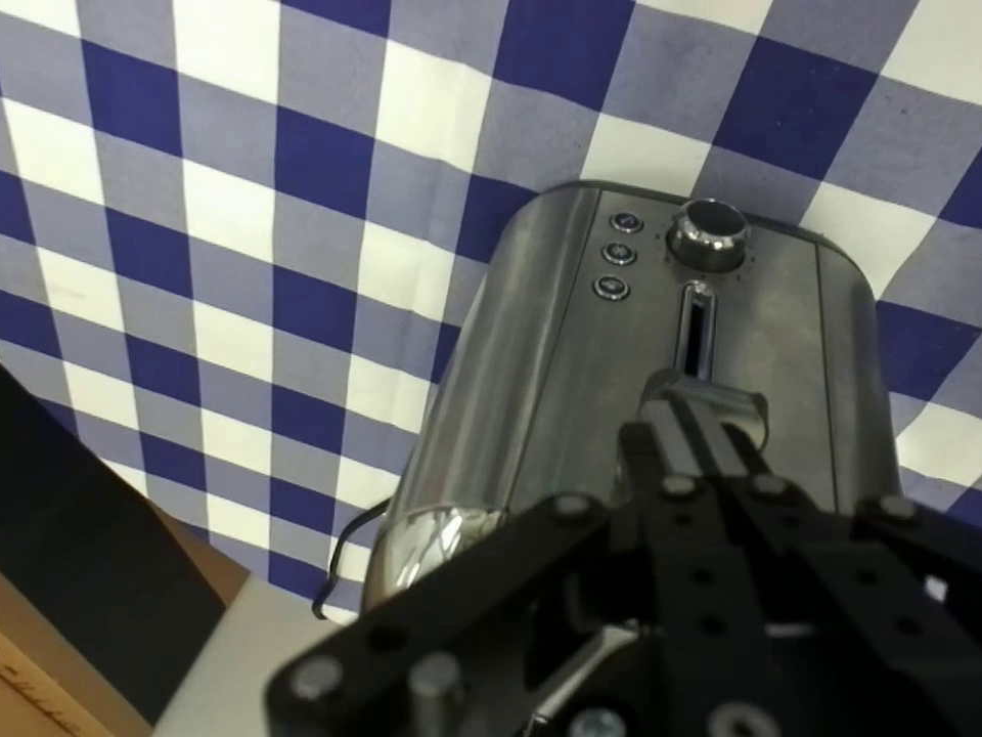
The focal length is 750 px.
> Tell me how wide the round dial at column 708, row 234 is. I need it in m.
about 0.025m
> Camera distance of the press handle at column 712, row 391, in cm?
about 17.7cm
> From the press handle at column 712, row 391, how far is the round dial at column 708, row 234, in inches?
about 3.3in
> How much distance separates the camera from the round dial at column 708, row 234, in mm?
about 243mm
